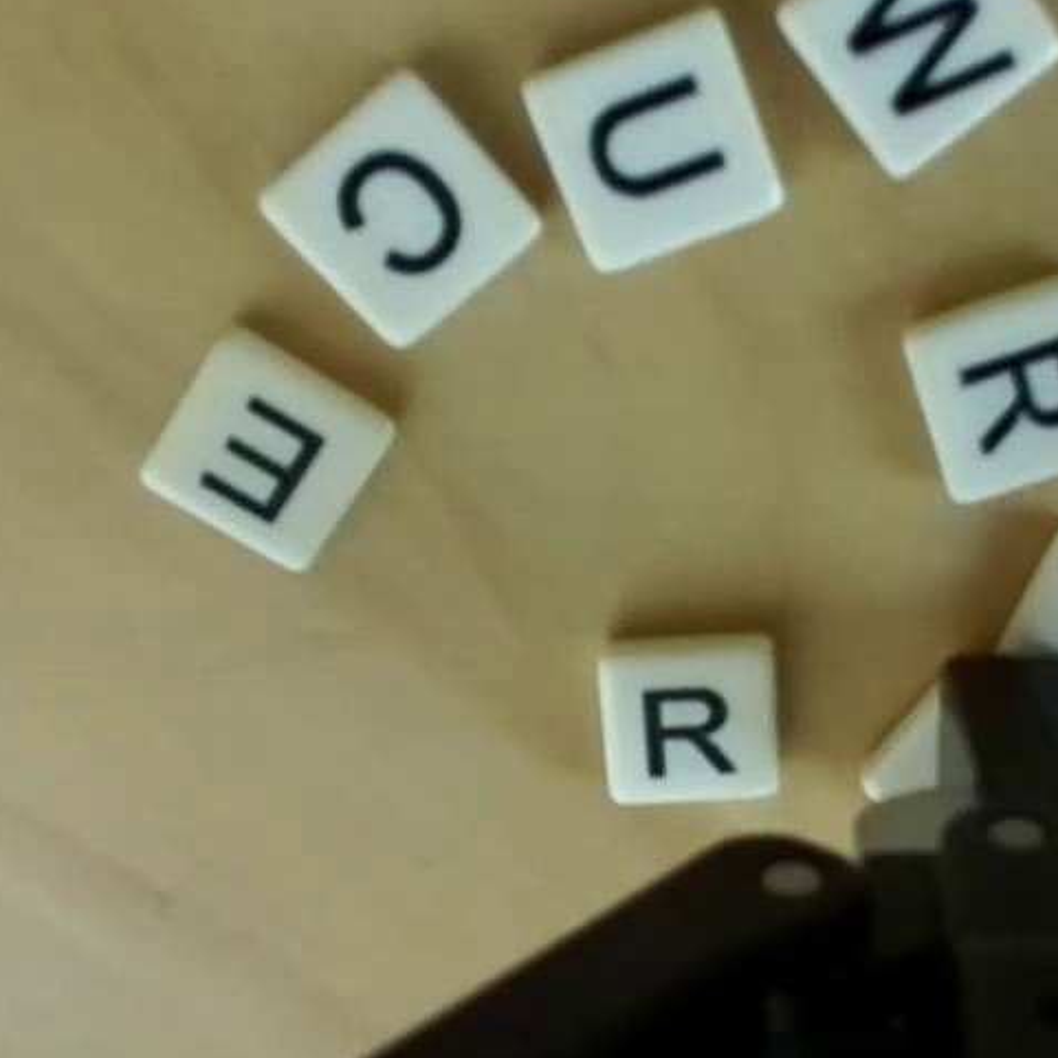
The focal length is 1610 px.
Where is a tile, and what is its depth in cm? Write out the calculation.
Position in the image: (641, 113)
Edges: (616, 42), (694, 243)
Size in the image = √((694 − 616)² + (243 − 42)²) = 216 px
Actual size ≈ 1.9 cm
Distance from the camera = focal length × actual size ÷ size in the image = 1610 × 1.9 ÷ 216 = 14.2 cm
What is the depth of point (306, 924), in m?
0.184
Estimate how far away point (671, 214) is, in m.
0.146
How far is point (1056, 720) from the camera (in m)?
0.151
